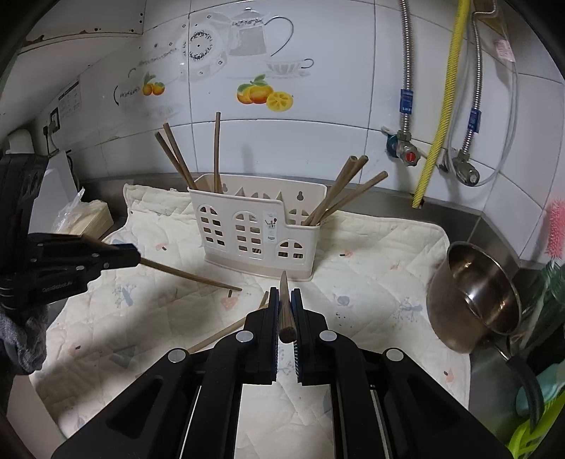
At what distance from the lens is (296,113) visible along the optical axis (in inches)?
12.85

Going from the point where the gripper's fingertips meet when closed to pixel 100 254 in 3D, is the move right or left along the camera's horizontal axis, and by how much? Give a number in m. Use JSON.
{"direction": "left", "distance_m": 0.153}

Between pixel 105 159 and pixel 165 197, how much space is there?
28.4cm

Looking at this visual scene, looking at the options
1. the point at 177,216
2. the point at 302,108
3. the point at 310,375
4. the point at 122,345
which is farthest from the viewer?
the point at 177,216

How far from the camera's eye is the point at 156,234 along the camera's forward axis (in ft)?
1.386

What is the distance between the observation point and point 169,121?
1.179 feet

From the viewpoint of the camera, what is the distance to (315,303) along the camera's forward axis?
1.020 ft

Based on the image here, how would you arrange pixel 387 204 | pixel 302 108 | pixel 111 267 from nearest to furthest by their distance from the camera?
pixel 111 267
pixel 302 108
pixel 387 204

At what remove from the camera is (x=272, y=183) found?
1.039 ft

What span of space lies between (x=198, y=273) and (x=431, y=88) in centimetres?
52.4

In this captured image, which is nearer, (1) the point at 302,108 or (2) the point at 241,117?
(1) the point at 302,108

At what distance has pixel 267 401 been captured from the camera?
197 mm

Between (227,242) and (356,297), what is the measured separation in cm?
21.9

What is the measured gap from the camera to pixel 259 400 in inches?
7.79

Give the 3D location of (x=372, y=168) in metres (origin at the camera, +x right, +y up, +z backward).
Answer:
(0.167, 0.131, -0.362)

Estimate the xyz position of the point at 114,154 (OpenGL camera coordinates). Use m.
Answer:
(-0.446, 0.229, -0.420)

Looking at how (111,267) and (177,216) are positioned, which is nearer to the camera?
(111,267)

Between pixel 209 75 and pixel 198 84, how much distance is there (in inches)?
1.11

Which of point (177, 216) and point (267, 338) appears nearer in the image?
point (267, 338)

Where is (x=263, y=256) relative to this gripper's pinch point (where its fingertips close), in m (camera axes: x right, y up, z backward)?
(-0.028, 0.012, -0.197)

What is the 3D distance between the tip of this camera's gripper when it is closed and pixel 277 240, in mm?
177

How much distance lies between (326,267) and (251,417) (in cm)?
26.7

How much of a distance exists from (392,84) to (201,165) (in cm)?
40.1

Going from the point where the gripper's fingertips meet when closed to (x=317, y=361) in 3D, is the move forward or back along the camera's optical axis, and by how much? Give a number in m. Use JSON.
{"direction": "back", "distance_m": 0.061}

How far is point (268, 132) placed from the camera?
0.356 m

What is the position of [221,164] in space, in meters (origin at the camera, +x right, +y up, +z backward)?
(-0.121, 0.152, -0.409)

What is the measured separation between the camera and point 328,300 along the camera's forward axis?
315 millimetres
